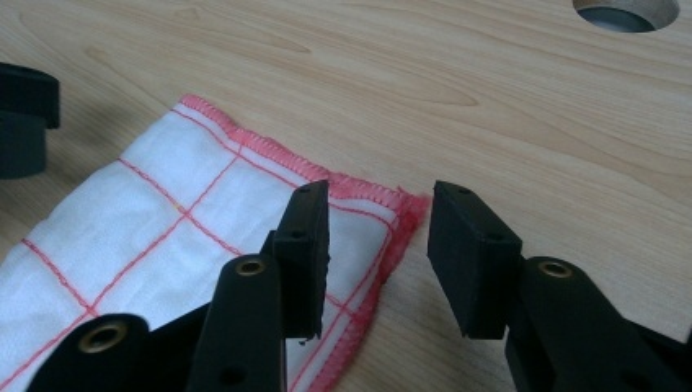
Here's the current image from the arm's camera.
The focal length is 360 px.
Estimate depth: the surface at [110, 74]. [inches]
From the lens, the surface at [110, 74] is about 8.5 in away.

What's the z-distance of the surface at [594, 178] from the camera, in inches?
The camera depth at the surface at [594, 178] is 5.6 in.

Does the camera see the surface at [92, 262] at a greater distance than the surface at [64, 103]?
No.

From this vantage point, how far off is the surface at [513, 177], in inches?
The surface at [513, 177] appears at a camera distance of 5.8 in.

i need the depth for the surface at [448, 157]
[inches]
Relative to the camera, the surface at [448, 157] sits at a depth of 6.1 in.

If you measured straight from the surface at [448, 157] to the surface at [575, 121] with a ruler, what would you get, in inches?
As the crow flies, the surface at [448, 157] to the surface at [575, 121] is 2.4 in.

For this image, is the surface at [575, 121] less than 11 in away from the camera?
Yes.

